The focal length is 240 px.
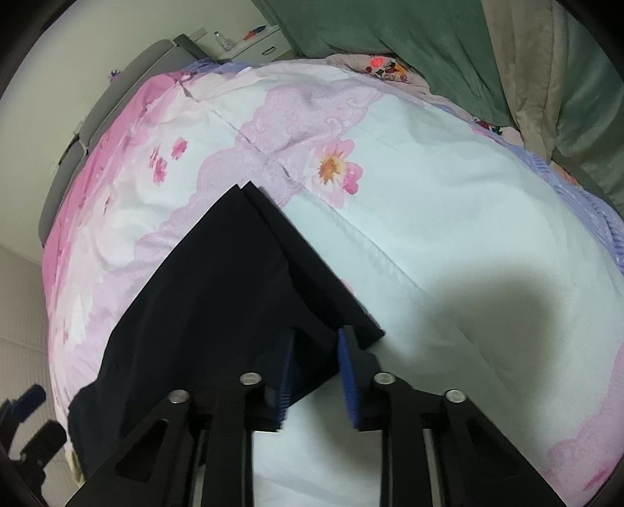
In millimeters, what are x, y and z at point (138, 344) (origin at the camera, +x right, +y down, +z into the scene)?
(-182, 78, 186)

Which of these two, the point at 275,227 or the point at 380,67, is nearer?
the point at 275,227

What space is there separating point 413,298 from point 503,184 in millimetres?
88

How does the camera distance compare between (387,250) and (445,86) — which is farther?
(445,86)

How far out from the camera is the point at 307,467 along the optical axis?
0.11 meters

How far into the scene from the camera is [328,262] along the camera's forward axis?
0.15 meters

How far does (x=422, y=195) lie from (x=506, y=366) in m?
0.10

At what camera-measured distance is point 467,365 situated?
93 millimetres

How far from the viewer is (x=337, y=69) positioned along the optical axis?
0.780 ft

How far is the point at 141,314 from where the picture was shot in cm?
20.1

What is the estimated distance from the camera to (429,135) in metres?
0.13

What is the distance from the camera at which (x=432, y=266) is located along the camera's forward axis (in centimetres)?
11.7

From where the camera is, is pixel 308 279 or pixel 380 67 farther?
pixel 380 67

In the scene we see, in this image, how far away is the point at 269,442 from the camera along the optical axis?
0.405 ft

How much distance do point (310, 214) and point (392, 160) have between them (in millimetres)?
69

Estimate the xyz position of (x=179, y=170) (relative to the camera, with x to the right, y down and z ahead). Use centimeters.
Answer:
(-17.1, -12.3, 24.6)

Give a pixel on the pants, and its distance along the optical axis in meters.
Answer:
(203, 293), 0.176 meters

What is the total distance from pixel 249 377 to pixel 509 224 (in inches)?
5.67
